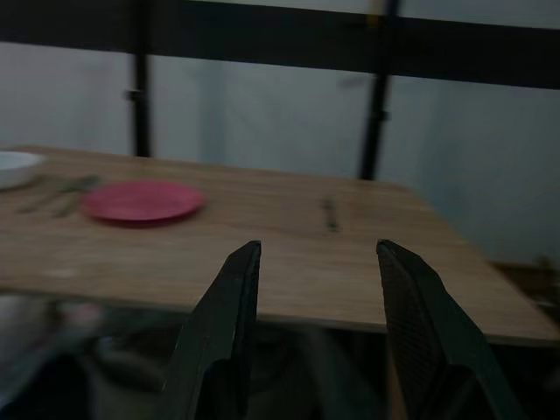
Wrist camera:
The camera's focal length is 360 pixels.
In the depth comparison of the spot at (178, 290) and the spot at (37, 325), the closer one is the spot at (178, 290).
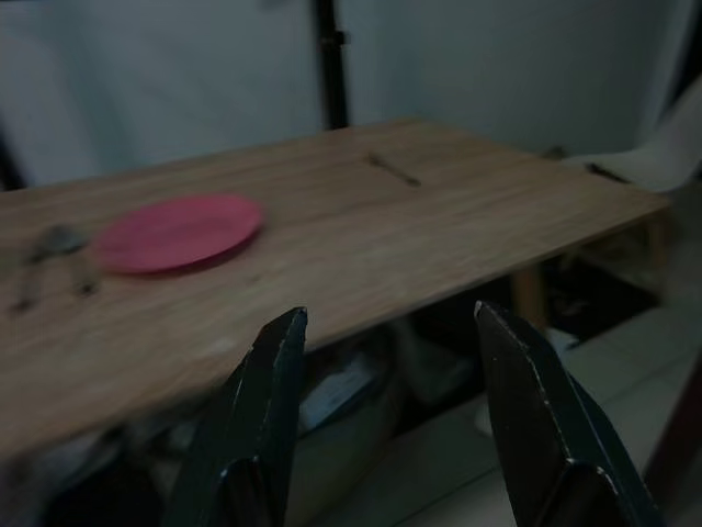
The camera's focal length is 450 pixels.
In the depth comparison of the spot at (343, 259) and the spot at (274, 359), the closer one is the spot at (274, 359).
